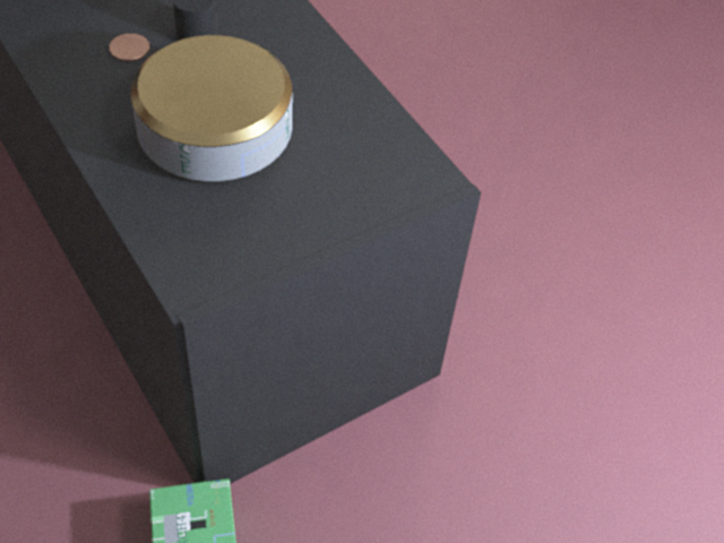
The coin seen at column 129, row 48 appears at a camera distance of 604 millimeters.
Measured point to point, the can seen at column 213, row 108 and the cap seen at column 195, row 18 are 90 millimeters apart.
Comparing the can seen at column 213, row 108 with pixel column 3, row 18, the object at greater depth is pixel column 3, row 18.
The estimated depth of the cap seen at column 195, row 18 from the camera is 594 millimeters.
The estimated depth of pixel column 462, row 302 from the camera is 740 millimeters.
